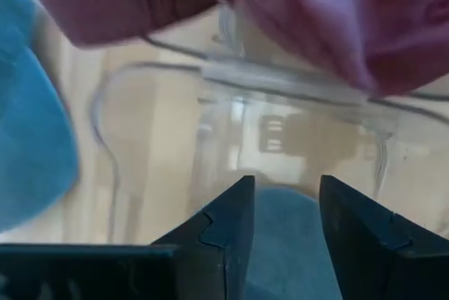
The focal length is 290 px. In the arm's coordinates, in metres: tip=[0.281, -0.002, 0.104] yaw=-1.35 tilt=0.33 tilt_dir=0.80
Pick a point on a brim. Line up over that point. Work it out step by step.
Brim: at (22, 150)
Where the gripper would land: (303, 153)
Error right in the picture ≈ -0.216 m
Error up in the picture ≈ 0.003 m
Picture right, in the arm's axes = (cos(yaw), sin(yaw)) = (cos(-1.35), sin(-1.35)) = (0.219, -0.976)
Picture up, in the arm's axes = (-sin(yaw), cos(yaw)) = (0.976, 0.219)
Move = error right × picture right + error up × picture up = -0.216 × (0.219, -0.976) + 0.003 × (0.976, 0.219) = (-0.044, 0.211) m
Goal = tip + move = (0.281, -0.002) + (-0.044, 0.211) = (0.237, 0.209) m
Distance to move = √((-0.044)² + 0.211²) = 0.216 m
Lined up already (within 0.02 m)? 0.216 ≥ 0.02, so no
